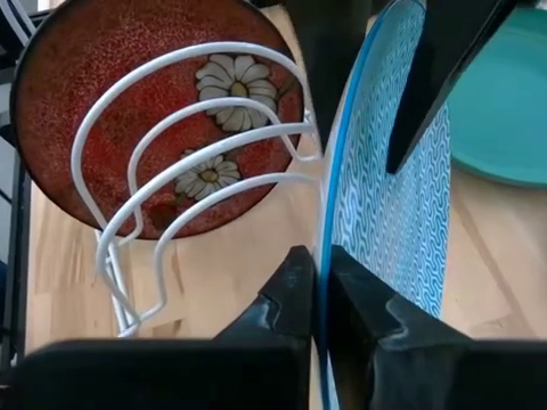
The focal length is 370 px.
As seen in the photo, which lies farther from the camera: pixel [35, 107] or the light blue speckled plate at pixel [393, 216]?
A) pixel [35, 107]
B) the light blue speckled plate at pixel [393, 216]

A

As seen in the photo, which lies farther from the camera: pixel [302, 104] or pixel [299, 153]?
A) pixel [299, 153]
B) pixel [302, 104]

A

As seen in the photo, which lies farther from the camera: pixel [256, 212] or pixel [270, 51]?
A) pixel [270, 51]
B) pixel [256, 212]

B

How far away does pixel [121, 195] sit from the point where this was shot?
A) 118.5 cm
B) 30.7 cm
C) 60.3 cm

B

